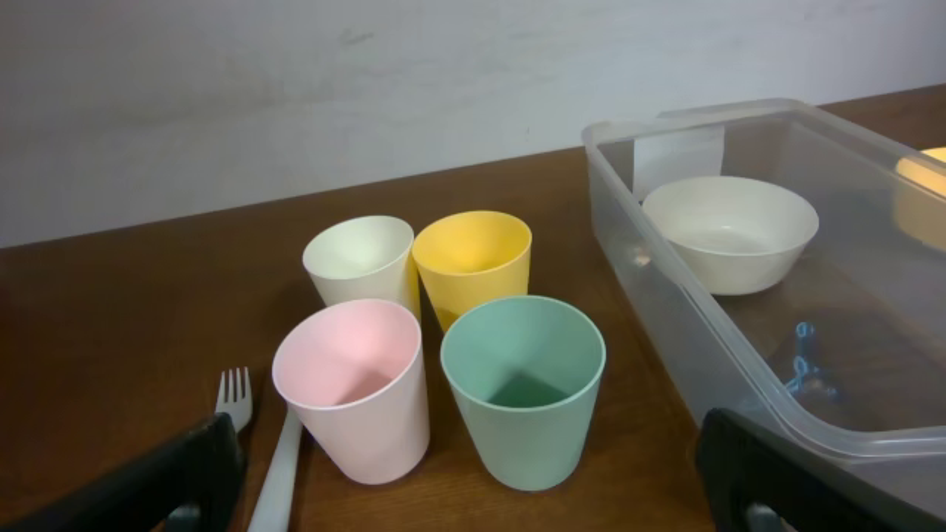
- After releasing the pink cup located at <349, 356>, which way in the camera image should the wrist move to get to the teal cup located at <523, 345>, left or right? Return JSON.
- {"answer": "right"}
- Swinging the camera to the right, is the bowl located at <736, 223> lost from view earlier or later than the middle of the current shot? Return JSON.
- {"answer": "later"}
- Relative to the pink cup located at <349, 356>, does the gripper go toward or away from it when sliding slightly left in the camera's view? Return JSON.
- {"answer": "toward"}
